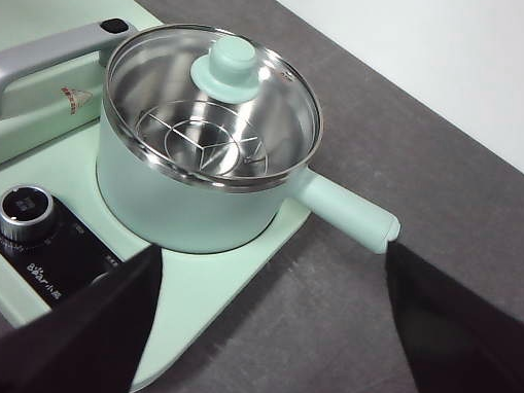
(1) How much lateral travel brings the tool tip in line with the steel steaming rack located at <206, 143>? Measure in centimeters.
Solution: Something like 5.6 cm left.
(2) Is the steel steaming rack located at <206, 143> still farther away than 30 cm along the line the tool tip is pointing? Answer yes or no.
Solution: No.
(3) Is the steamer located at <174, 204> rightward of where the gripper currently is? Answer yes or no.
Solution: No.
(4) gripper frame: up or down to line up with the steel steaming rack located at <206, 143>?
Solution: Shift down.
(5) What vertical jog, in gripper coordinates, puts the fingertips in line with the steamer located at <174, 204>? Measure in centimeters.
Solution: It's 6.9 cm down.
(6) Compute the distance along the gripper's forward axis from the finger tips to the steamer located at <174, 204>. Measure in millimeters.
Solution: About 158 mm, forward only.
